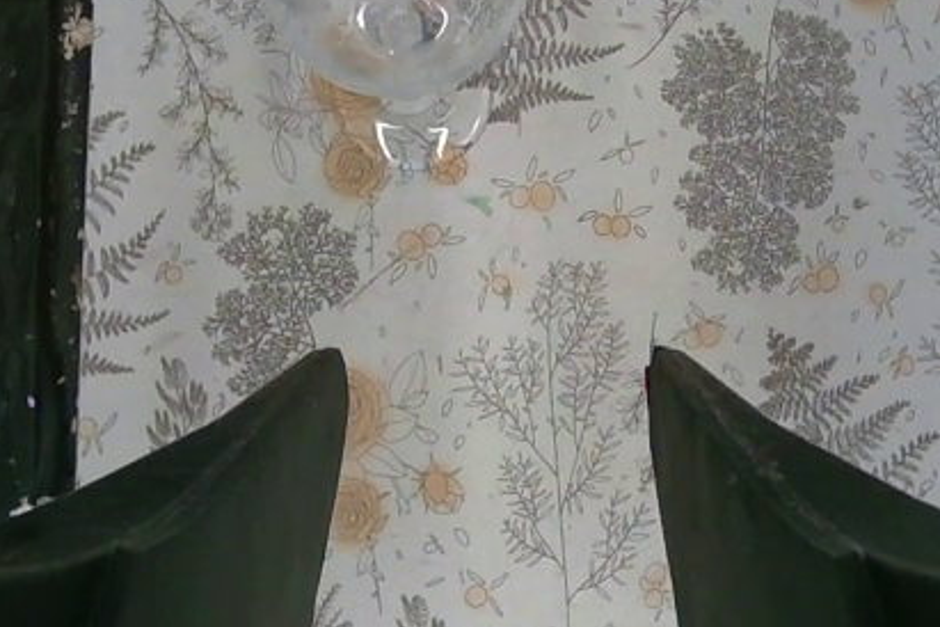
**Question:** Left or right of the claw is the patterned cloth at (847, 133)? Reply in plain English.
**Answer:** To bring the tool in line with the patterned cloth at (847, 133), nudge it right.

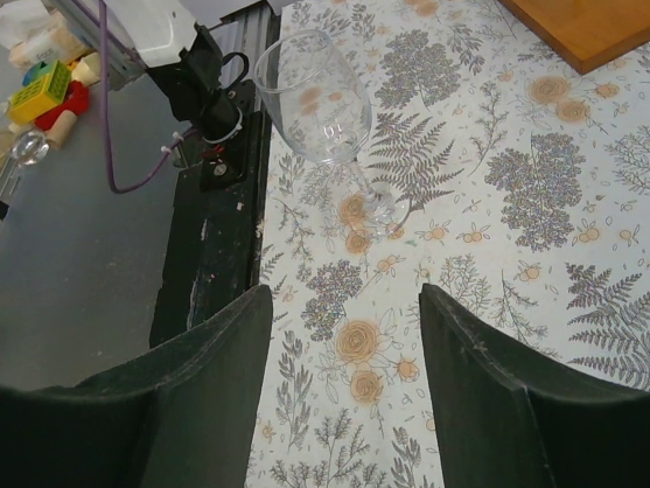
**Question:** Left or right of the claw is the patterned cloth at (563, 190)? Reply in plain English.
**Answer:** To bring the tool in line with the patterned cloth at (563, 190), nudge it right.

